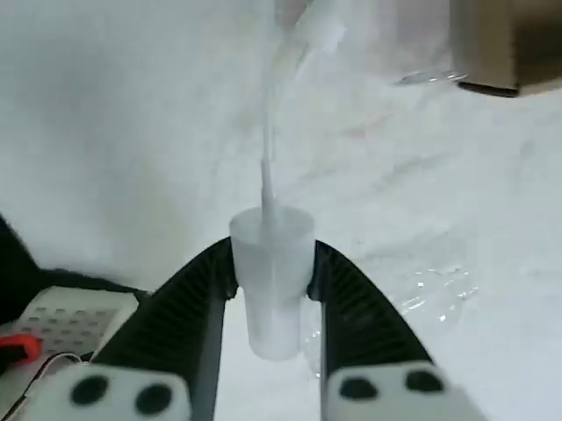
**Give me the range from the camera to the surface at (241, 341). No need to be exact.**
roughly 27 cm

**Compute the norm of the vector from the surface at (390, 60) to the table located at (106, 105). No need to be exact.**
roughly 15 cm

**Check whether the distance from the camera to the box located at (509, 39) exceeds 40 cm.**
no

**what depth is the table located at (106, 105) at
No need to be exact.**
roughly 21 cm

**Judging by depth only, is the surface at (78, 96) nearer to the viewer than the surface at (479, 250)?**
yes

**Tell me how far into the scene the surface at (390, 60) sits, measured from the camera. No need to be exact.**
roughly 21 cm

